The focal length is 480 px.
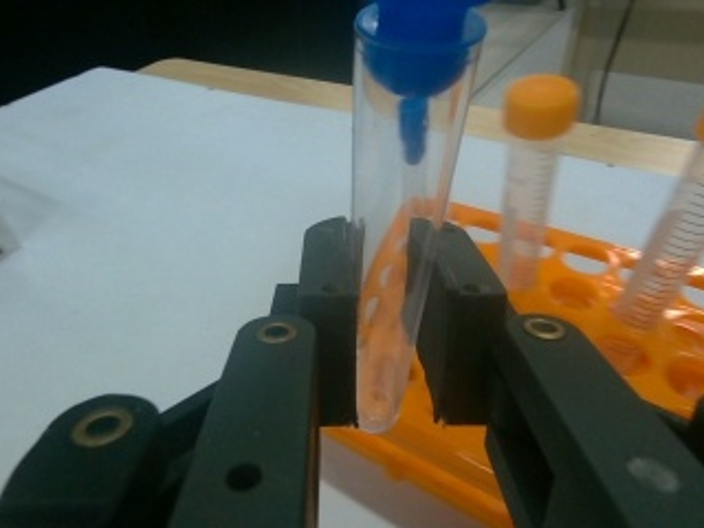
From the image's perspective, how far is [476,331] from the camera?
76 mm

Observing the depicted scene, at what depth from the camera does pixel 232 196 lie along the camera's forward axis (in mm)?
350

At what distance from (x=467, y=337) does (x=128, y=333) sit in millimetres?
230

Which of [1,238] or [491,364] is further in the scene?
[1,238]

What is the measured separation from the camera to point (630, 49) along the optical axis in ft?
4.16

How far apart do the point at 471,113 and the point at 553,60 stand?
7.448 ft

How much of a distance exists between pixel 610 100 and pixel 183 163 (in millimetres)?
1409

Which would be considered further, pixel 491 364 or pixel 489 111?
pixel 489 111

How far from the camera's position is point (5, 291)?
29.0 cm

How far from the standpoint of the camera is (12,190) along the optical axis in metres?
0.38

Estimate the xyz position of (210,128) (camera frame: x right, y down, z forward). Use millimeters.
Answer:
(-131, -125, 440)

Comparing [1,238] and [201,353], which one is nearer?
[201,353]

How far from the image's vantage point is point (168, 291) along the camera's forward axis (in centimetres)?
28.0

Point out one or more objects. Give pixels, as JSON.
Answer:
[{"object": "clear blue-capped tube", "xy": [399, 221]}]

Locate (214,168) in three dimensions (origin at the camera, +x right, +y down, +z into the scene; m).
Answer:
(-0.111, -0.077, 0.384)

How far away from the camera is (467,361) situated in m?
0.08

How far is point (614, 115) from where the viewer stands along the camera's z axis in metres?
1.44

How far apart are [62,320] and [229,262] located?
9.9 cm
